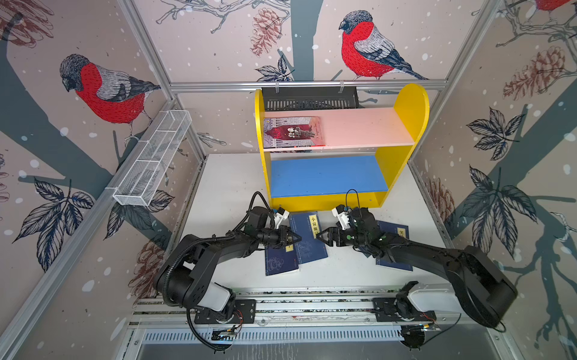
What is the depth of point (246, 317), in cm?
73.1
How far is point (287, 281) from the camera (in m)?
0.816
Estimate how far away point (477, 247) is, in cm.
80.8
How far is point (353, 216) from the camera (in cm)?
70.3
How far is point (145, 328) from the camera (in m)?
0.721
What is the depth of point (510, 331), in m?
0.707
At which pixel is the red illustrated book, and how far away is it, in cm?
(279, 132), 71.9 cm
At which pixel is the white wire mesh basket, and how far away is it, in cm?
(163, 139), 85.7 cm
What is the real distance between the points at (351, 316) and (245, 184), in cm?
71.3
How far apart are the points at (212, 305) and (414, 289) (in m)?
0.572
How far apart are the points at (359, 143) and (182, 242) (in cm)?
56.1
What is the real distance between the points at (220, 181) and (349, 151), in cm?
72.7
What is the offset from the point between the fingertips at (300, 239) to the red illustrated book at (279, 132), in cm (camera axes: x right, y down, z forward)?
-7.1, -38.9, -11.8
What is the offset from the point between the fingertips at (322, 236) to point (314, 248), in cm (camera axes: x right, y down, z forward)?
-3.0, 4.5, 0.1
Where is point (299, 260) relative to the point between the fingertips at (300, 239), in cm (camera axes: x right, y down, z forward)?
-0.3, 6.4, -4.3
